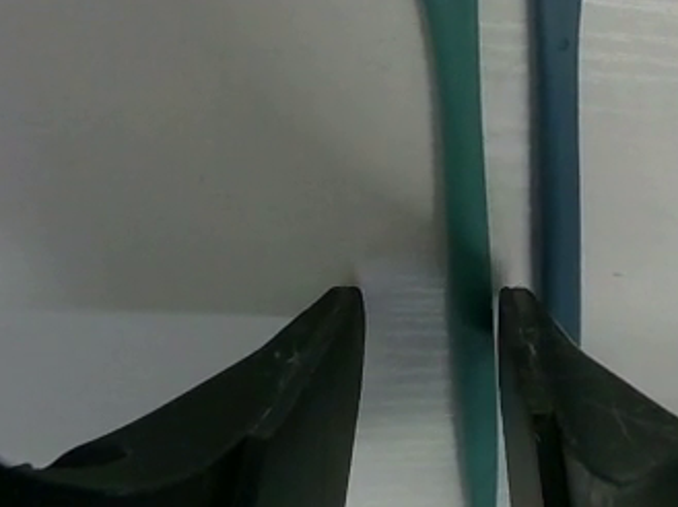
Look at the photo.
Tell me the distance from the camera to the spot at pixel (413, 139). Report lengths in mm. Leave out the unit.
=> 133
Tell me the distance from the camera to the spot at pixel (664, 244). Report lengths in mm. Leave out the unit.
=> 146
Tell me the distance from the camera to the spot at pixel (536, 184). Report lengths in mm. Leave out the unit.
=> 138
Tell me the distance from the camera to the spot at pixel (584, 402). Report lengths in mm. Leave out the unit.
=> 86
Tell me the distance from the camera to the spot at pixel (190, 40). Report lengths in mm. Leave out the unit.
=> 123
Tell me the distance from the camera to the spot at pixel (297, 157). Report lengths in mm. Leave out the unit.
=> 134
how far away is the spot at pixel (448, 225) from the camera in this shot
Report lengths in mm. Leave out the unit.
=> 143
